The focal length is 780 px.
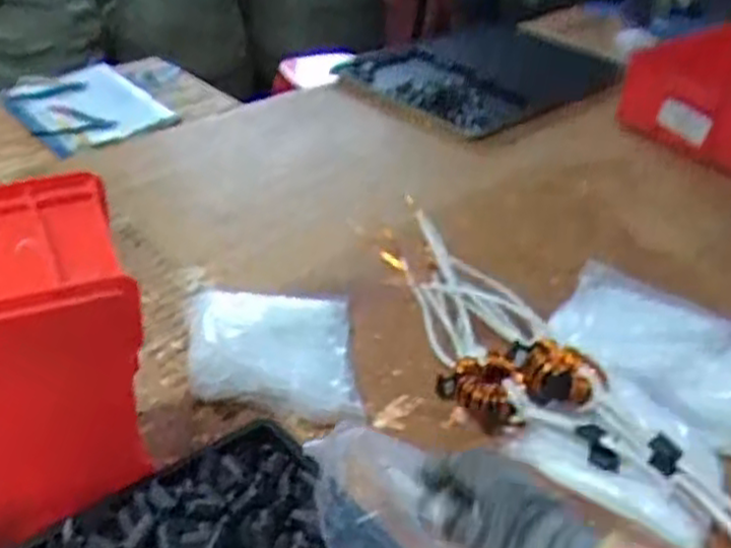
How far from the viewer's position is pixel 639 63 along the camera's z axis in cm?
235.8

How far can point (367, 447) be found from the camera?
0.66m

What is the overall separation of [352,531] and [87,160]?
0.86m

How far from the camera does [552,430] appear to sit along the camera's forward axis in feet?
2.73

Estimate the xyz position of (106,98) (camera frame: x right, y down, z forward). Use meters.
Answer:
(-0.465, -0.314, 1.394)

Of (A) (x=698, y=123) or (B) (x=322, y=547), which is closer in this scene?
(B) (x=322, y=547)

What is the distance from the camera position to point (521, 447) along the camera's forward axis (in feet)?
2.75

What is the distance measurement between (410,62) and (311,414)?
106.0 centimetres

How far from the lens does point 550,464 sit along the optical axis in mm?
814

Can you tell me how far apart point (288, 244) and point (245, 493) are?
0.50 meters

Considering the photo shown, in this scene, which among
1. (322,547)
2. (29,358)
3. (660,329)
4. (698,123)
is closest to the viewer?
(29,358)

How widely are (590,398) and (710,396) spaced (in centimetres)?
13.6

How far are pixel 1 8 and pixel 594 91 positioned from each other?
1763 millimetres

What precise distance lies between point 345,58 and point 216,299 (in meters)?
1.13

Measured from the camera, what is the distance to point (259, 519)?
0.64 m

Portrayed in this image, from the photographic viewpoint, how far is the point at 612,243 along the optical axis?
1383 mm

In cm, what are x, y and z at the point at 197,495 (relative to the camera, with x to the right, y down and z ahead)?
(-13.8, 18.3, 64.0)

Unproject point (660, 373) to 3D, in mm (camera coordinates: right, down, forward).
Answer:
(343, 116, 905)

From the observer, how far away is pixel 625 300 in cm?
105.2

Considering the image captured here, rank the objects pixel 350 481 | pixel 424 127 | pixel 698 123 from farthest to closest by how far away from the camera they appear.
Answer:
pixel 698 123, pixel 424 127, pixel 350 481

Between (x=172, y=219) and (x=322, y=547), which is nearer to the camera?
(x=322, y=547)

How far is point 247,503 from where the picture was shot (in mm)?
644

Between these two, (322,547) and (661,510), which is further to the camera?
(661,510)
